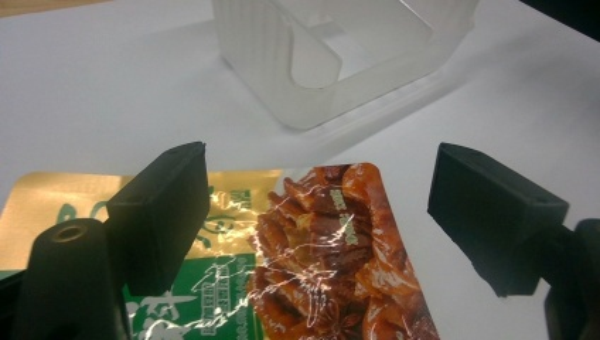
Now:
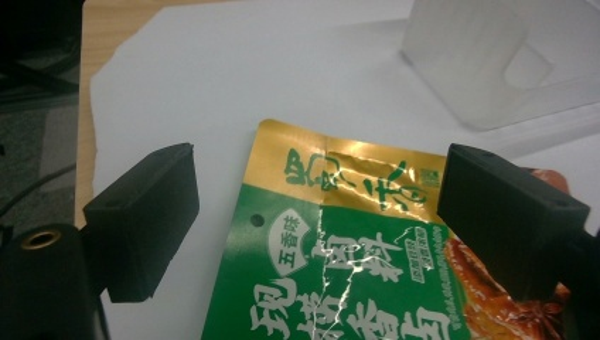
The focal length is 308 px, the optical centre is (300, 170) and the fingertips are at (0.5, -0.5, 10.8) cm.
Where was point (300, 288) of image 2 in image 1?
out of view
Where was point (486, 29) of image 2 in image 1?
[265, 28]
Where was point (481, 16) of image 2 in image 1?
[257, 13]
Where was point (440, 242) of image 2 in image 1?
[244, 276]
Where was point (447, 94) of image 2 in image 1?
[264, 98]
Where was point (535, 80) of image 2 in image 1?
[330, 75]
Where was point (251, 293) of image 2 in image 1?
out of view
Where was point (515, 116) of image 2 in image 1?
[329, 111]
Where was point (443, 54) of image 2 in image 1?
[248, 57]
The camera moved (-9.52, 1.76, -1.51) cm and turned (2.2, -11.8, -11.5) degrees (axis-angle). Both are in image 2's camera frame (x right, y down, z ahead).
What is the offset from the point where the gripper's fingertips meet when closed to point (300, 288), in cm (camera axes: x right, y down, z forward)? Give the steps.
In image 1: out of view, so can't triangulate
Depth ≈ 16.1 cm
Right of the camera = (x − centre x) × depth / focal length = (300 − 300) × 16.1 / 308 = 0.0 cm
Down from the camera = (y − centre y) × depth / focal length = (288 − 170) × 16.1 / 308 = 6.2 cm
From the fingertips = (right, down, depth) − fingertips = (0.0, 6.2, 16.1) − (0.5, -0.5, 10.8) = (-0.5, 6.7, 5.3) cm
Would closing now pinch that exact spot? no
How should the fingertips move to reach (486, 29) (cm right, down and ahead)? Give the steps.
In image 1: (265, 28)
Lens distortion: small
With the camera's turn undone = (265, 28) rotated by (-2.2, 11.8, 11.5) degrees = (356, 43)
Parallax in x = 356 − 486 = -130 px
Pixels from centre = 356 − 300 = 56 px
Depth = (focal length × move right − pixels from centre × move ahead) / parallax = (308 × (-9.52) − 56 × (-1.51)) / (-130) = (-2932.16 − (-84.56)) / (-130) = -2847.6 / (-130) = 21.9 cm
Right of the camera ≈ 13.4 cm
Down from the camera ≈ -10.2 cm
From the fingertips = (right, down, depth) − fingertips = (13.4, -10.2, 21.9) − (0.5, -0.5, 10.8) = (12.9, -9.7, 11.1) cm
Would closing now pinch that exact spot? no
